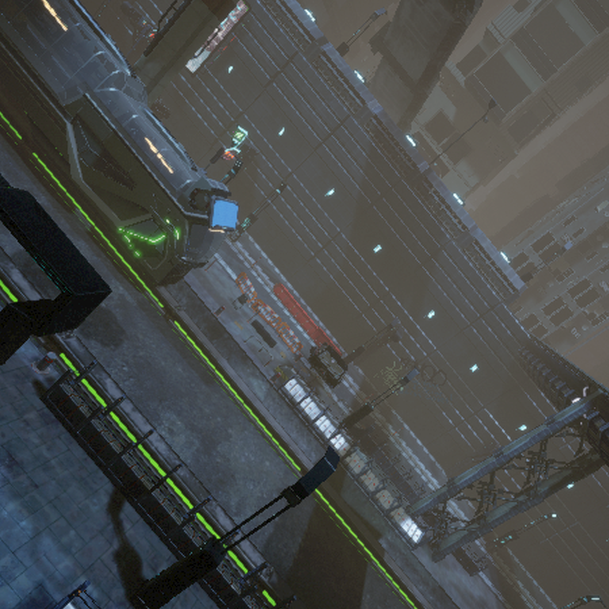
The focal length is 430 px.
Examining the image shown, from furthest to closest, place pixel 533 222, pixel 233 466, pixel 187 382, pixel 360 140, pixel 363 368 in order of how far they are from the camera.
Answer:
pixel 533 222
pixel 363 368
pixel 360 140
pixel 187 382
pixel 233 466

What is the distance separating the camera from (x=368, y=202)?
33737 millimetres

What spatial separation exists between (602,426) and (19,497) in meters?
20.0

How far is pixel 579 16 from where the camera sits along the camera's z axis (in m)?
43.2

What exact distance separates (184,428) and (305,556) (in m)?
6.94

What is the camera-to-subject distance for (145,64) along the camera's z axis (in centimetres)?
2281

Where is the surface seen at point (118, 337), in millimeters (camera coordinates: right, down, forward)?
(-7120, 1364, 17167)

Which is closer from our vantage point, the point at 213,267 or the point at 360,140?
the point at 213,267

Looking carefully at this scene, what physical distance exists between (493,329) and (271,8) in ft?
96.1

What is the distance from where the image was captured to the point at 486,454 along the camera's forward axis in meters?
32.2

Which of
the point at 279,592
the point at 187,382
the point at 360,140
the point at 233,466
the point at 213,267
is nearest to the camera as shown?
the point at 279,592

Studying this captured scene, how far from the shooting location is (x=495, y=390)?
32.9 metres

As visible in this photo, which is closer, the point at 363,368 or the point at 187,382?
the point at 187,382

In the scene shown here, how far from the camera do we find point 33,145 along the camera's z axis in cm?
2135

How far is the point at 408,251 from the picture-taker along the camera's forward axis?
33.4 meters

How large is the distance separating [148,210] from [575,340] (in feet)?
147

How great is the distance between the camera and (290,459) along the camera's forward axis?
65.3 ft

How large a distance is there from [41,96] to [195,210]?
809cm

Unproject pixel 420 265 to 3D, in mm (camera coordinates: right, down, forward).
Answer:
(9121, -2885, 33642)

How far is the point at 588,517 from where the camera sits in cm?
3212

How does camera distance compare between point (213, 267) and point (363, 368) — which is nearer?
point (213, 267)

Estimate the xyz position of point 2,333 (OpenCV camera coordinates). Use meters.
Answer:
(-6.64, 0.70, 9.99)

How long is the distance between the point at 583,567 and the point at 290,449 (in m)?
30.6
